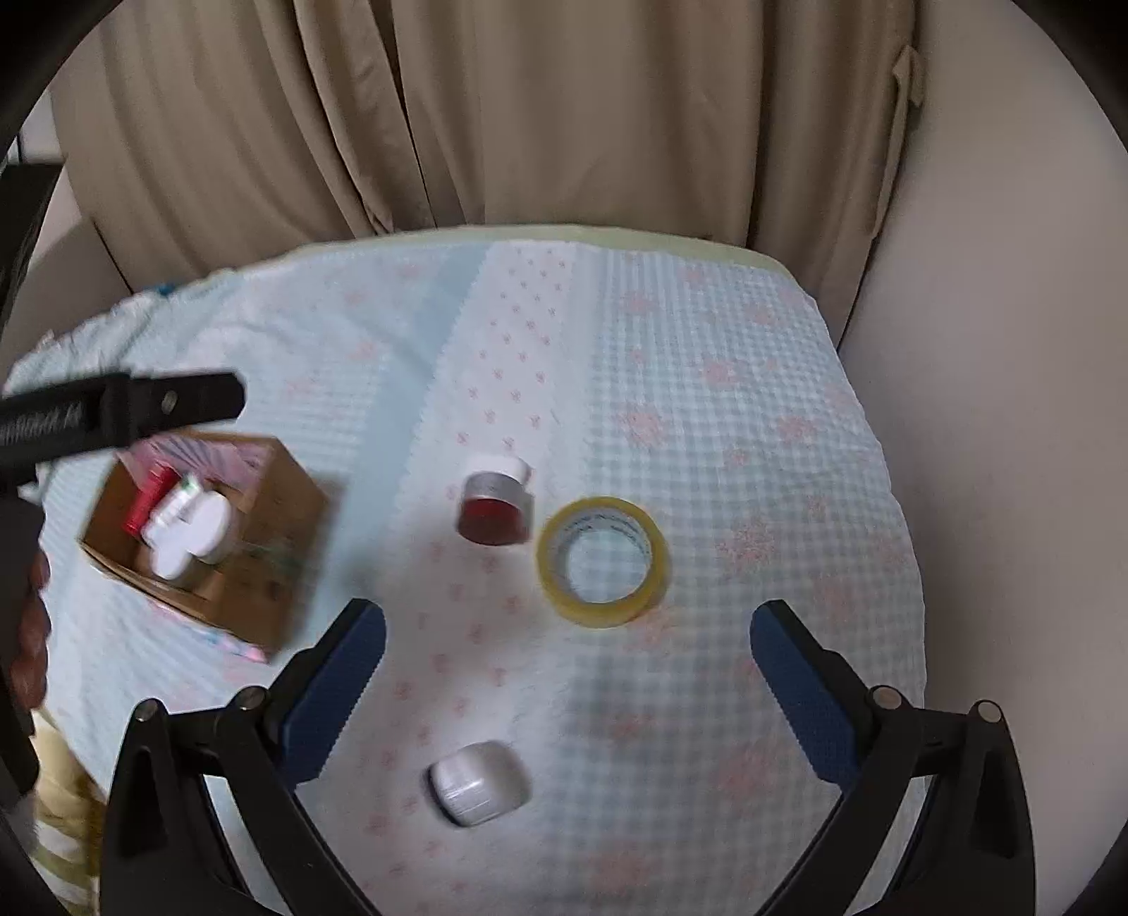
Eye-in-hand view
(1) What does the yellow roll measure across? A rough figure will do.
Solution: The real width of the yellow roll is roughly 9 cm.
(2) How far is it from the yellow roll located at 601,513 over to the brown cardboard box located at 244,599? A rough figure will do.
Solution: The 3D distance between the yellow roll located at 601,513 and the brown cardboard box located at 244,599 comes to 28 cm.
